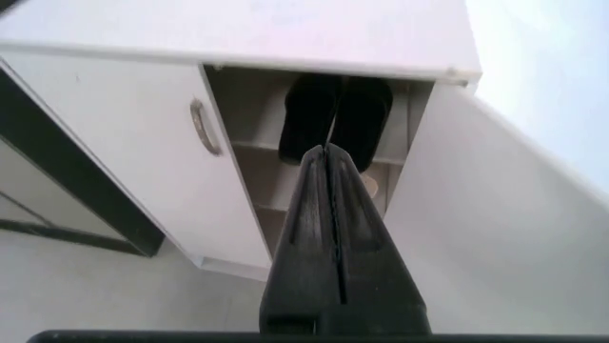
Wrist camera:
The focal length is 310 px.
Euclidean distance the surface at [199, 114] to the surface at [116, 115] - 12.8 cm.
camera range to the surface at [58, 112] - 43.7 cm.
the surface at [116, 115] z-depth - 42.3 cm.
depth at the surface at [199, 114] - 39.0 cm.
